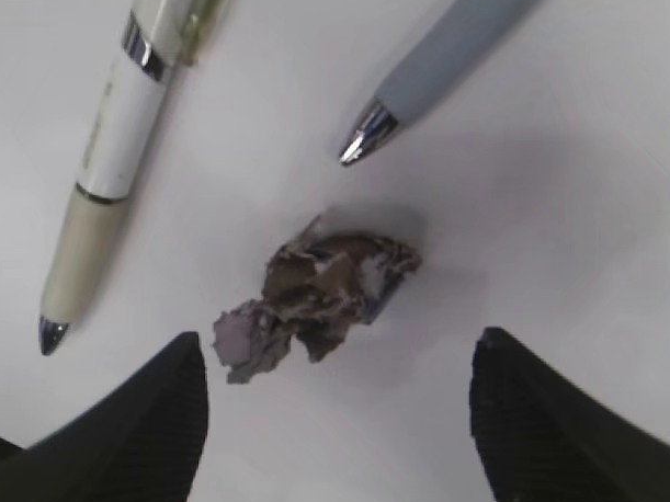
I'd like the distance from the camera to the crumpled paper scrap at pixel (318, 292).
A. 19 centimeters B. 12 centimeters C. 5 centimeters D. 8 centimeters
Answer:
B. 12 centimeters
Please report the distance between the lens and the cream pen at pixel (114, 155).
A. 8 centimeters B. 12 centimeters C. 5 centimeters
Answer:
B. 12 centimeters
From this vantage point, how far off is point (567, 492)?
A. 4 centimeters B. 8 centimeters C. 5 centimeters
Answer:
B. 8 centimeters
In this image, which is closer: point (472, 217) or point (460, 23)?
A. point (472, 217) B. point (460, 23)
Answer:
B. point (460, 23)
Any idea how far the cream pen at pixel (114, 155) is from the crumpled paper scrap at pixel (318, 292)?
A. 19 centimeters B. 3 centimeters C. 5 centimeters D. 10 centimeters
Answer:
C. 5 centimeters
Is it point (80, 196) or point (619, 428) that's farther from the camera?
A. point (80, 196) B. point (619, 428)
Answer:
A. point (80, 196)
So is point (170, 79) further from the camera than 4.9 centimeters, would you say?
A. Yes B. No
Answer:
A. Yes
